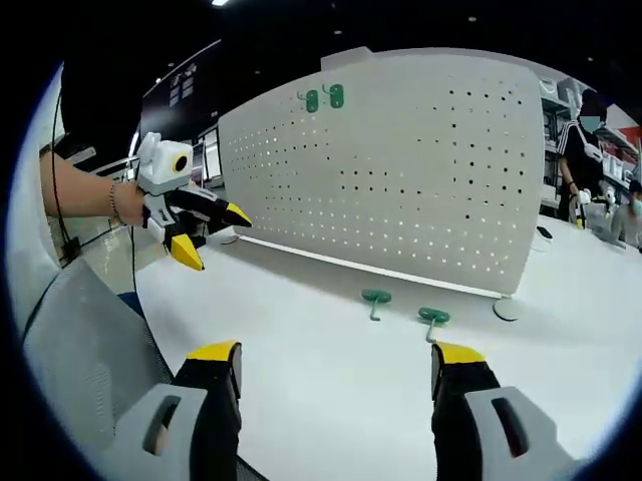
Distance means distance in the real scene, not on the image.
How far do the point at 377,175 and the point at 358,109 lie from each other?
11.3cm

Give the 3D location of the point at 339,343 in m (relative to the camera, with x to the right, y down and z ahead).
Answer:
(0.008, 0.120, 0.244)

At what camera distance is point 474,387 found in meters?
0.055

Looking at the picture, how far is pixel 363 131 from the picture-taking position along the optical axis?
29.6cm

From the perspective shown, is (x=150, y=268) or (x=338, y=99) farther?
(x=150, y=268)

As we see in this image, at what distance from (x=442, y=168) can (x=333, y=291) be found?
0.257m

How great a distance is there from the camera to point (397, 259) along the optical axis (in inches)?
13.98

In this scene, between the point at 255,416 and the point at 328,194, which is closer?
the point at 255,416

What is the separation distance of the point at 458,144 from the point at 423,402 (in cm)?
31.5

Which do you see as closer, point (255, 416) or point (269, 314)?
point (255, 416)

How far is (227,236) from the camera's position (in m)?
0.629

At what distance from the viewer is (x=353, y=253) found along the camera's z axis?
1.316 ft

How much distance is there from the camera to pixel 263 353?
0.230 metres

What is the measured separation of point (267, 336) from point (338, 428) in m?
0.157

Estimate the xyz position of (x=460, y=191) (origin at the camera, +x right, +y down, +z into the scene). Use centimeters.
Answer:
(18.1, -7.8, 25.5)

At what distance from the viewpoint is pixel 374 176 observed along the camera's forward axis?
12.54 inches

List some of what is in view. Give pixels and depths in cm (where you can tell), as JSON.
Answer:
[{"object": "lit monitor", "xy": [211, 158], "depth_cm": 502.2}, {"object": "white pegboard", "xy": [401, 170], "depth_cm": 29.1}, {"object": "dark wall panel", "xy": [184, 85]}]

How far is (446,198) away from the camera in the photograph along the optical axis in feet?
0.890
